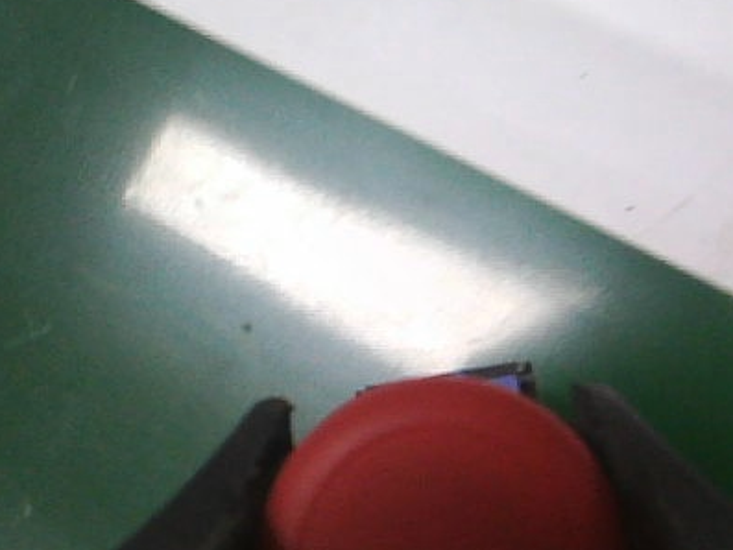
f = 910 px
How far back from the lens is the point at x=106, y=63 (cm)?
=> 23.4 cm
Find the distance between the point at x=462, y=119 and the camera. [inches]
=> 11.4 in
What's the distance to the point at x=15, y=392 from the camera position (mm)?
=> 227 mm
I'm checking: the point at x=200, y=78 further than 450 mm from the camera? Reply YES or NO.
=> NO
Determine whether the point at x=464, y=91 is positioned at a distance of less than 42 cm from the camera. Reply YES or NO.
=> YES
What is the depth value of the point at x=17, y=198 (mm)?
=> 234 mm
